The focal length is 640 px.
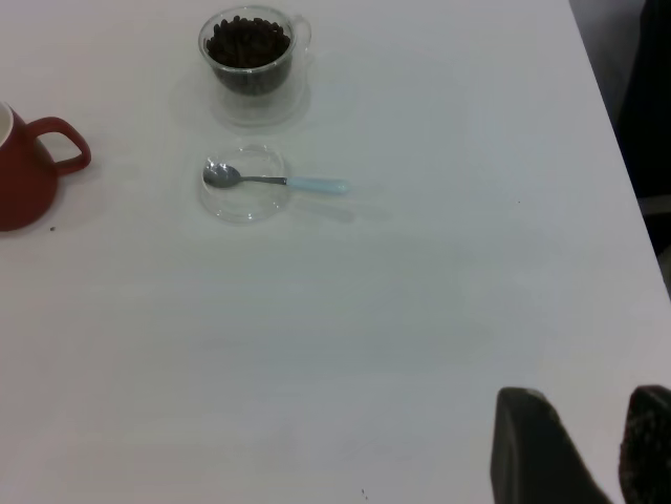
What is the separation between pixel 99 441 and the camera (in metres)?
0.467

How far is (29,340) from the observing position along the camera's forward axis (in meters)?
0.510

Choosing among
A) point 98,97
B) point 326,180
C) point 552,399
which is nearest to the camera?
point 552,399

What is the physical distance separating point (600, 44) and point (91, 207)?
70.3 centimetres

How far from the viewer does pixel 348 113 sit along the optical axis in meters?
0.625

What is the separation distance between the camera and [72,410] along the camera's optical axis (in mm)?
480

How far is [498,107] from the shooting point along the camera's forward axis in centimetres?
62.1

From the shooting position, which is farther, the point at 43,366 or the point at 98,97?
the point at 98,97

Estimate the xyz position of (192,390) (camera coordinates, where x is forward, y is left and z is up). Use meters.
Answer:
(0.485, 0.104, -0.100)

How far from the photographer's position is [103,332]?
512 mm

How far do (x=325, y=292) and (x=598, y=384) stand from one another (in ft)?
0.714

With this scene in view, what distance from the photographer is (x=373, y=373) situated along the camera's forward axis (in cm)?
48.6

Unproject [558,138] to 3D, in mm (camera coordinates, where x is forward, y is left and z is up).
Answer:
(599, -212, 111)

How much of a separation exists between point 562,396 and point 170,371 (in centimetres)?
29.5

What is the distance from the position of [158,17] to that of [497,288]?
18.56 inches

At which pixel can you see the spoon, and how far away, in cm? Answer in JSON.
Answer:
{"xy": [275, 181], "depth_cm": 58.3}

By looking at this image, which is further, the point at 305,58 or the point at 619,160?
the point at 305,58

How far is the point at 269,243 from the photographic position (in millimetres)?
551
